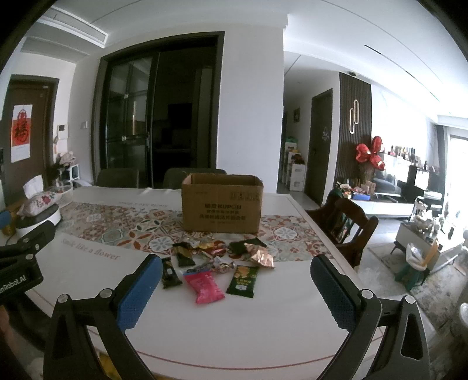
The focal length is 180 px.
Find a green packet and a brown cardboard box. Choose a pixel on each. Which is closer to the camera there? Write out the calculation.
Green packet: pixel (244, 277), depth: about 34.2 cm
Brown cardboard box: pixel (216, 202), depth: about 49.8 cm
Depths: 34.2 < 49.8
Closer: green packet
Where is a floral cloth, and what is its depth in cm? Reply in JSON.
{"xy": [151, 231], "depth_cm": 51.0}
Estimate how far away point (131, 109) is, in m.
1.558
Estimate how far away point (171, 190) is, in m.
0.947
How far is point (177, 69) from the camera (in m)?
1.472
